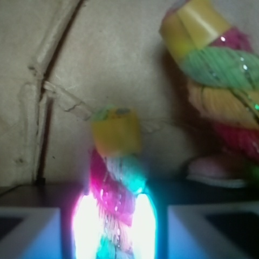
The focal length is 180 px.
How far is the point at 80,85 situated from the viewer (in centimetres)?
5.9

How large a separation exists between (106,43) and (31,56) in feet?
0.08

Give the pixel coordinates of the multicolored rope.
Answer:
(115,178)

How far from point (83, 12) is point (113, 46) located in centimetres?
1.5

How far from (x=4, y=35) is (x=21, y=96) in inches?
0.88

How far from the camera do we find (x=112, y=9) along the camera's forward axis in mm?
56

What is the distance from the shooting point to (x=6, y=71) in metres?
0.06

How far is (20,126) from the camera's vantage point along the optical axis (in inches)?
2.30

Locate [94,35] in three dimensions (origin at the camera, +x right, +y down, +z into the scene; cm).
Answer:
(-1.1, -3.1, 5.7)

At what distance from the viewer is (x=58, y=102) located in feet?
0.19

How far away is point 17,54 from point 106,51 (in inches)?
1.20

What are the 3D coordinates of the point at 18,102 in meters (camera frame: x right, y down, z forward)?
(-0.039, -0.010, 0.057)

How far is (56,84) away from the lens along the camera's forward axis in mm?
58

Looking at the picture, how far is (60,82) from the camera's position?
58 millimetres

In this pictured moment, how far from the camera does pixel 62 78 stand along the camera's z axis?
5.8 cm
